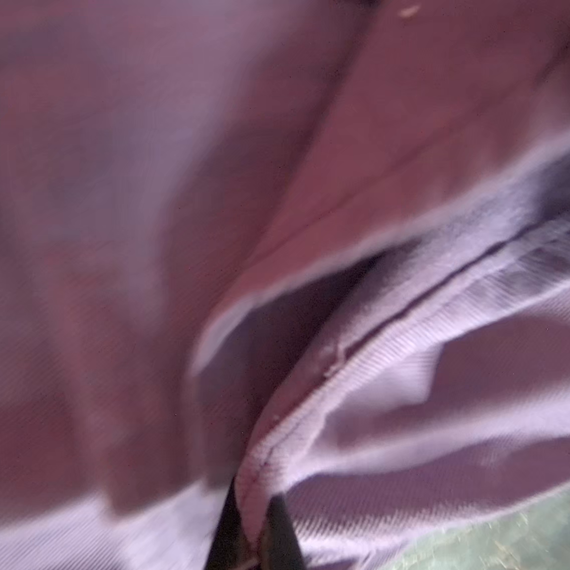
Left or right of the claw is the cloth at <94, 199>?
Left.
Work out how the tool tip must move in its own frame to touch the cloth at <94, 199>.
Left: 3.6 cm, up: 7.2 cm and forward: 1.5 cm.
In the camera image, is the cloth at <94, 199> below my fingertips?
No.
